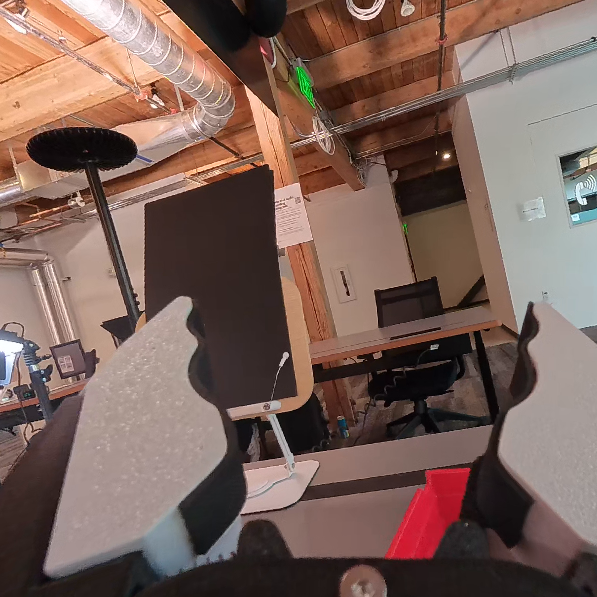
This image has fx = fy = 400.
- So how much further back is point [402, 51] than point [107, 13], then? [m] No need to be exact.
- about 1.7 m
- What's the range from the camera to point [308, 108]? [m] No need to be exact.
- about 4.1 m
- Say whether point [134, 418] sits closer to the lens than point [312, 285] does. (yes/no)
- yes
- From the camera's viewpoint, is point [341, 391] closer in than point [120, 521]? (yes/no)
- no
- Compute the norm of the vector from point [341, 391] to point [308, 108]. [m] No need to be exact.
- about 2.8 m
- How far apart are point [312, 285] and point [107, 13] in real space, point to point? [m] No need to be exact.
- about 1.9 m
